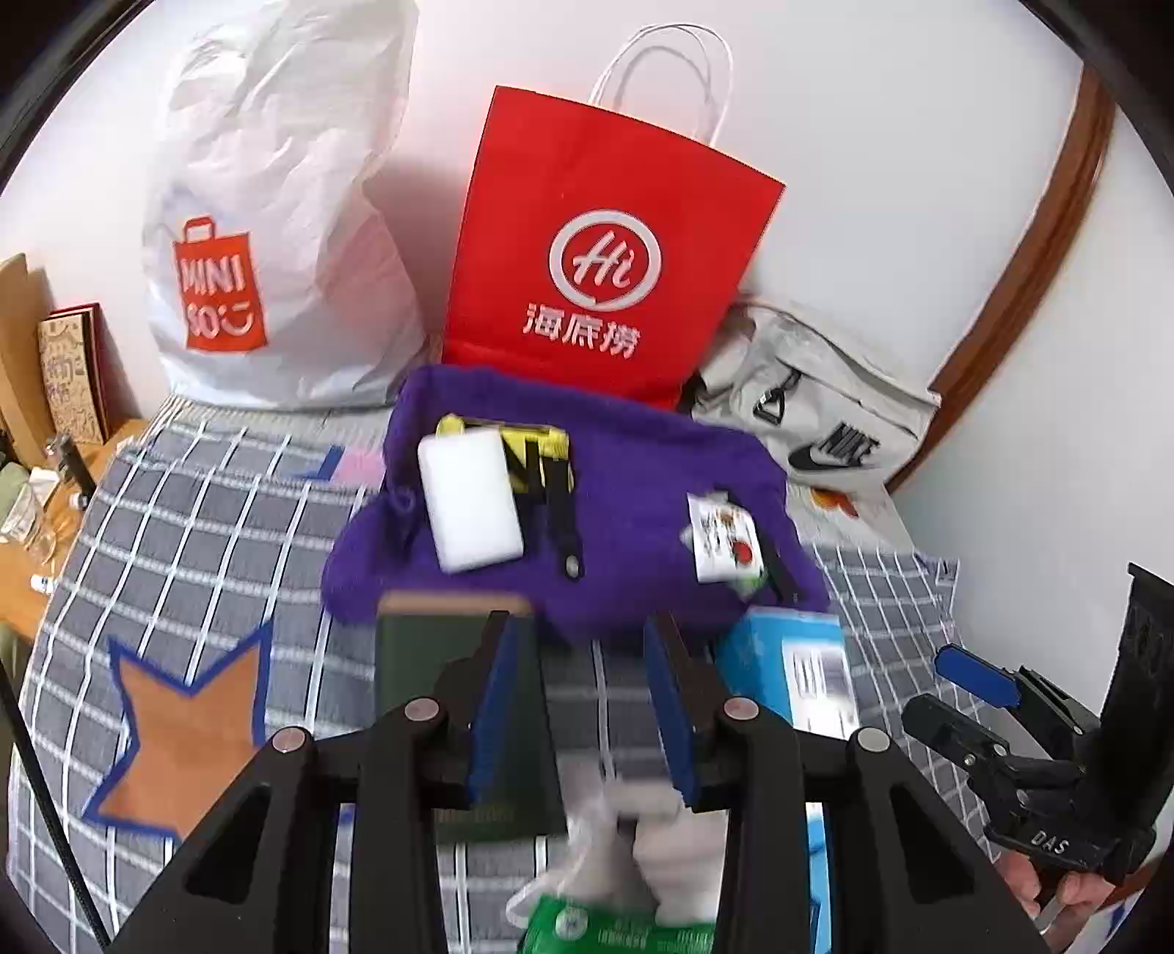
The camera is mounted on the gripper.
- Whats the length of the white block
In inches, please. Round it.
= 3
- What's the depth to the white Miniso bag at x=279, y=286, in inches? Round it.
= 8
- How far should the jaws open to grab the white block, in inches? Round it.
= 2
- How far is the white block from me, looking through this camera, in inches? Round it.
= 10
